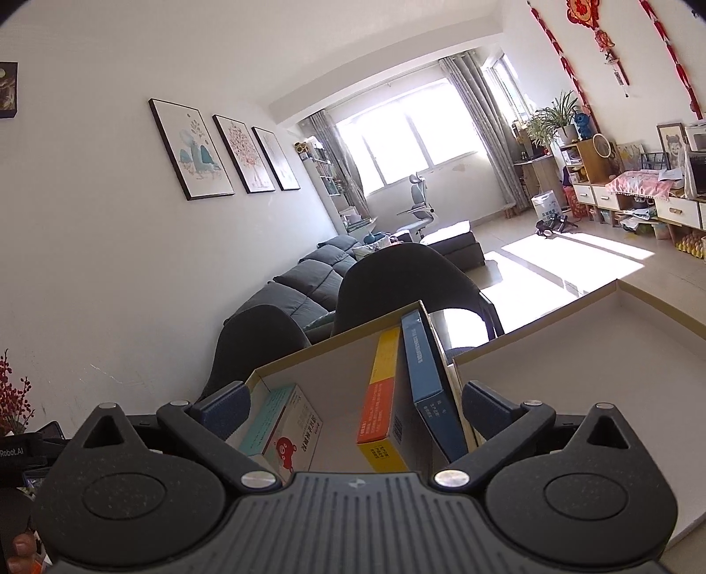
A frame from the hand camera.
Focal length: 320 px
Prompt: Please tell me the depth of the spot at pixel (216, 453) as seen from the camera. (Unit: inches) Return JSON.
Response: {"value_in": 2.6}

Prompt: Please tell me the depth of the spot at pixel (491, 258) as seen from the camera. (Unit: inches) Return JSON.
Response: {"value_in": 118.7}

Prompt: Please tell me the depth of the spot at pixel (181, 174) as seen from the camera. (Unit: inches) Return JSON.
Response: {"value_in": 56.8}

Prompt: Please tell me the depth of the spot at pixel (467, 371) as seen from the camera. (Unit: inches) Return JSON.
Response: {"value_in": 14.3}

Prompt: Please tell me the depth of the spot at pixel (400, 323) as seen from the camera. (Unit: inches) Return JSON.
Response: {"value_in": 15.0}

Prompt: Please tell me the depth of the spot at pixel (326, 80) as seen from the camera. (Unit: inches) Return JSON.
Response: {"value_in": 123.9}

